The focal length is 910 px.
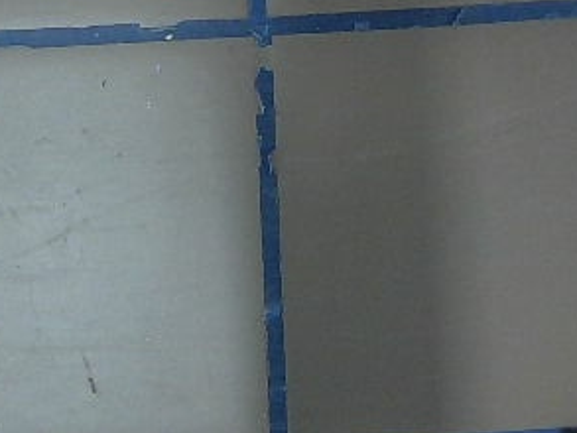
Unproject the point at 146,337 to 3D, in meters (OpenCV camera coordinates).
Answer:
(-0.078, 0.067, 0.508)

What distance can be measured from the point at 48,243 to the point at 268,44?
0.160 meters

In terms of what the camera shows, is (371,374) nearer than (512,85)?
No

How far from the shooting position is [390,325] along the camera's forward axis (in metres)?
0.520

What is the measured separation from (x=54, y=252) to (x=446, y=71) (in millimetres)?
231

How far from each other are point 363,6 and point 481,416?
9.45 inches

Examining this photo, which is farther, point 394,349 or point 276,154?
point 394,349

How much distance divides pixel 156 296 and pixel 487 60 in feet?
0.713

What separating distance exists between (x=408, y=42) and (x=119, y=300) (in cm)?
20.8

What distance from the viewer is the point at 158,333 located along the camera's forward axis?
1.666 ft

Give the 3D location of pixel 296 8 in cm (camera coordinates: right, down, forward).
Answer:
(0.4, -10.8, 46.9)

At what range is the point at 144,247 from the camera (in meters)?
0.494

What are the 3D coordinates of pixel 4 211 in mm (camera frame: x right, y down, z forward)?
(-152, -2, 481)

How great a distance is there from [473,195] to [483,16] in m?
0.096

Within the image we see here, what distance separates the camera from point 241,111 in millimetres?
480

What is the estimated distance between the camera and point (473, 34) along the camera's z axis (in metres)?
0.482

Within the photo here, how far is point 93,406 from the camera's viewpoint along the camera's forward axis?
0.515 meters

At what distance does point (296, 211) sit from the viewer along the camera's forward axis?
0.497 metres

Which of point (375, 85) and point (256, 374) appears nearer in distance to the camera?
point (375, 85)

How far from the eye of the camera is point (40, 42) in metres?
0.459

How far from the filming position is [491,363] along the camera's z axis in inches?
20.93
